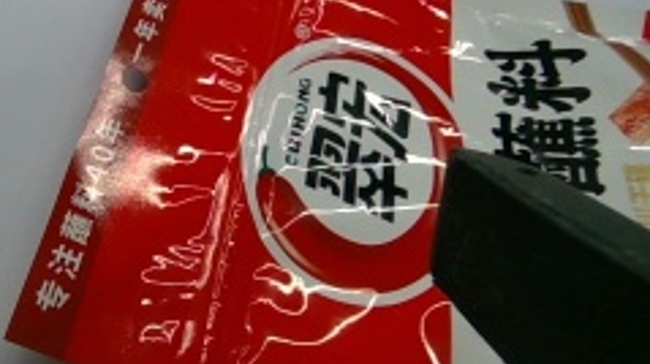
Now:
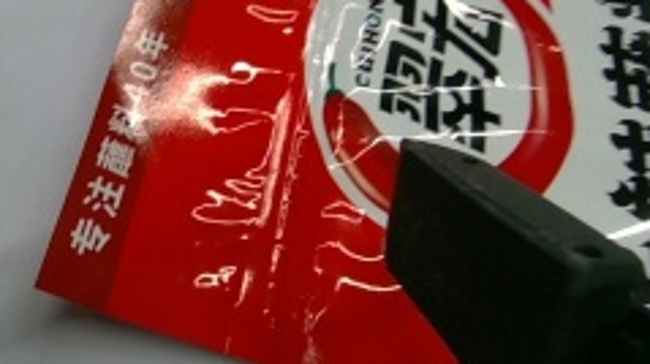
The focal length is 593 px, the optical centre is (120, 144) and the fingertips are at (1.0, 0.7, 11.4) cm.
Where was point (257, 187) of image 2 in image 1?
[197, 253]
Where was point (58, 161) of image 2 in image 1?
[27, 232]
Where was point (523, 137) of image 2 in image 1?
[425, 210]
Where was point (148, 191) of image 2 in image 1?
[103, 256]
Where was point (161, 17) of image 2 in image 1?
[119, 107]
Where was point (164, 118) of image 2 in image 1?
[119, 194]
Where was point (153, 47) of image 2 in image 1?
[111, 133]
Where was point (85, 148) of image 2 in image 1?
[51, 219]
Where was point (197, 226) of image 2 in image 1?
[144, 287]
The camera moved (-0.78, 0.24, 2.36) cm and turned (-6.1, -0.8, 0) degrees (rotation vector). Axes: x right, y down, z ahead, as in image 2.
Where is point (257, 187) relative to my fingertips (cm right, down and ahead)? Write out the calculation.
In image 1: (197, 253)
Lens distortion: small
Without the rotation = (197, 253) rotated by (6.1, 0.8, 0) degrees = (204, 189)
Disparity in x = 204 - 257 = -53 px
Pixels from centre = 204 - 120 = 84 px
Depth = (focal length * move right - pixels from centre * move ahead) / disparity = (593 * (-0.78) - 84 * 2.36) / (-53) = (-462.54 - 198.24) / (-53) = -660.78 / (-53) = 12.5 cm
Right of the camera = (x - centre x) * depth / focal length = (257 - 120) * 12.5 / 593 = 2.9 cm
Down from the camera = (y - centre y) * depth / focal length = (187 - 144) * 12.5 / 593 = 0.9 cm
Offset = (right, down, depth) - fingertips = (2.9, 0.9, 12.5) - (1.0, 0.7, 11.4) = (1.9, 0.2, 1.1) cm
Between the fingers? maybe
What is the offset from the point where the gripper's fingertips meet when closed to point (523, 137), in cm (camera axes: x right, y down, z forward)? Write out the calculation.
In image 1: (425, 210)
Lens distortion: small
Without the rotation = (425, 210) rotated by (6.1, 0.8, 0) degrees = (434, 147)
Disparity in x = 434 - 523 = -89 px
Pixels from centre = 434 - 120 = 314 px
Depth = (focal length * move right - pixels from centre * move ahead) / disparity = (593 * (-0.78) - 314 * 2.36) / (-89) = (-462.54 - 741.04) / (-89) = -1203.58 / (-89) = 13.5 cm
Right of the camera = (x - centre x) * depth / focal length = (523 - 120) * 13.5 / 593 = 9.2 cm
Down from the camera = (y - centre y) * depth / focal length = (137 - 144) * 13.5 / 593 = -0.2 cm
Offset = (right, down, depth) - fingertips = (9.2, -0.2, 13.5) - (1.0, 0.7, 11.4) = (8.2, -0.9, 2.1) cm
Between the fingers? no
